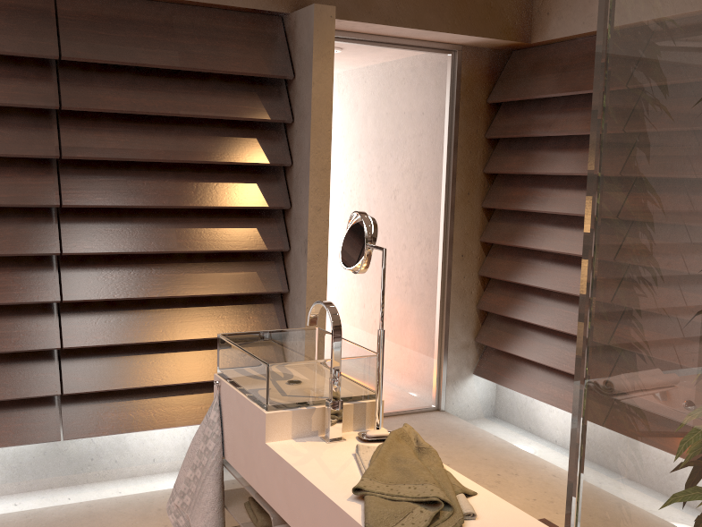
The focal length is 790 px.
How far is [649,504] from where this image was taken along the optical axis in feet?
3.10

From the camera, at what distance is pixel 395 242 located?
13.8ft

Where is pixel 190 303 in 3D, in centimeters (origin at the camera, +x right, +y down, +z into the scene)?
(-70, 18, 344)

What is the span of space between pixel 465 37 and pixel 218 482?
263 centimetres

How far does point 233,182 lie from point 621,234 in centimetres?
263

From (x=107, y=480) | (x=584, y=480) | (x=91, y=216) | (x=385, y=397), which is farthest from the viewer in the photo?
(x=385, y=397)

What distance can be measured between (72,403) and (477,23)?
8.57 feet

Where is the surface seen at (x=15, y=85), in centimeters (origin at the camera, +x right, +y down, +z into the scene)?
(-128, -68, 298)

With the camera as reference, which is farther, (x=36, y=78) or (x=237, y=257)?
(x=237, y=257)

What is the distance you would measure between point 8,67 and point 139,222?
777mm

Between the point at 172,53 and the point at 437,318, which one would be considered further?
the point at 437,318

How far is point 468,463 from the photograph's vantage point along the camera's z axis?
3.65m

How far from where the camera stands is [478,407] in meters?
4.57

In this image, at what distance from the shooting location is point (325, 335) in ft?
8.14

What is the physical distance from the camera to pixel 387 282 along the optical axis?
422cm

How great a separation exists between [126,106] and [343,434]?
67.9 inches

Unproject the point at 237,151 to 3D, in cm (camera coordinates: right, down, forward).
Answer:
(-49, -48, 340)

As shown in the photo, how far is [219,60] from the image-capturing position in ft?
10.9

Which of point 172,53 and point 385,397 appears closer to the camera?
point 172,53

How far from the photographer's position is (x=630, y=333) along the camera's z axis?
3.16 ft

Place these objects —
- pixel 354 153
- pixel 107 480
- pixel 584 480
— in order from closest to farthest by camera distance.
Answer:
pixel 584 480, pixel 107 480, pixel 354 153

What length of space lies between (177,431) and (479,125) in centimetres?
226

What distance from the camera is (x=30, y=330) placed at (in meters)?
3.10
